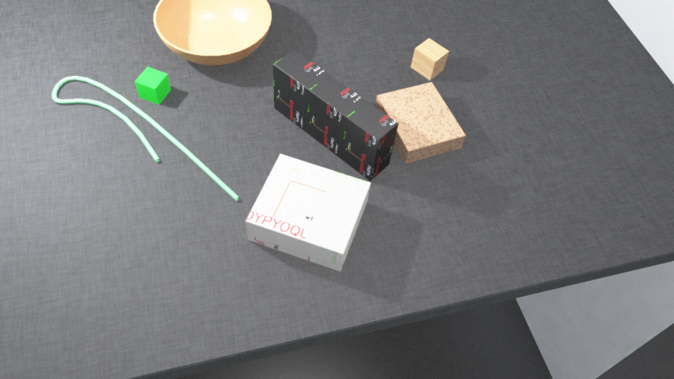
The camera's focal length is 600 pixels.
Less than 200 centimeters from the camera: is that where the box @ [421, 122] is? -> yes
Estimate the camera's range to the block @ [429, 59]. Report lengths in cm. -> 87.1 centimeters, roughly.
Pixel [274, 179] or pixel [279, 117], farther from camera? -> Pixel [279, 117], it's more distant.
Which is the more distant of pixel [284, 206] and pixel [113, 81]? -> Pixel [113, 81], I'd say.
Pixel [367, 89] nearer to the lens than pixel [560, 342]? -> yes
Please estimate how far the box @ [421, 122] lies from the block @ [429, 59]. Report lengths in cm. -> I'd say 11.7 centimeters.
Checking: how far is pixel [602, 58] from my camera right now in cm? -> Somewhere near 95.2 centimeters.
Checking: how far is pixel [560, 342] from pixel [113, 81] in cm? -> Best guess: 112.5 centimeters.
